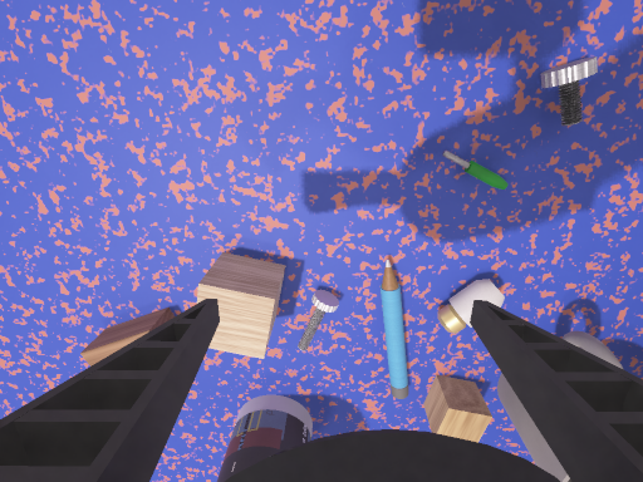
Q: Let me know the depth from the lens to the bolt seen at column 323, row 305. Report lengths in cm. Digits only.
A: 22.9
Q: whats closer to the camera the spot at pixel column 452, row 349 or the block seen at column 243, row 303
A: block seen at column 243, row 303
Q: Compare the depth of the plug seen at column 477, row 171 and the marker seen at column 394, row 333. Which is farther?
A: marker
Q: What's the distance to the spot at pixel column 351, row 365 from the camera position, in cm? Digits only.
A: 27.1
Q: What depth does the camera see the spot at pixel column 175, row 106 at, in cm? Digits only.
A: 20.3
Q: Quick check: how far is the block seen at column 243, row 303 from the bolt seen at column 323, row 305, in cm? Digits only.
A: 5.7
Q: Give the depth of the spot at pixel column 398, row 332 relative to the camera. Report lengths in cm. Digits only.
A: 24.1
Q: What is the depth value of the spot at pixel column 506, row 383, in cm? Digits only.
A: 25.9
